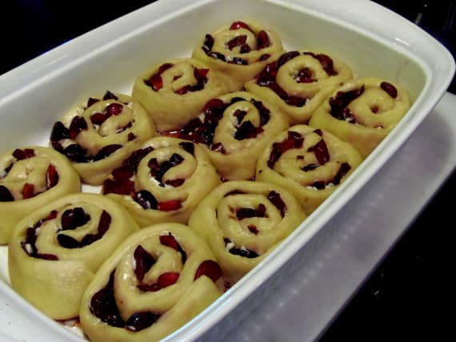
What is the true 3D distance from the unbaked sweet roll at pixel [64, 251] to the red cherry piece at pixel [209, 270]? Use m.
Roughly 0.082 m in a straight line.
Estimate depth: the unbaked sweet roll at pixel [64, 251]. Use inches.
The unbaked sweet roll at pixel [64, 251] sits about 16.9 in away.
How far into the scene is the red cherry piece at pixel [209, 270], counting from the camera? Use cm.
The camera is 41.5 cm from the red cherry piece at pixel [209, 270].
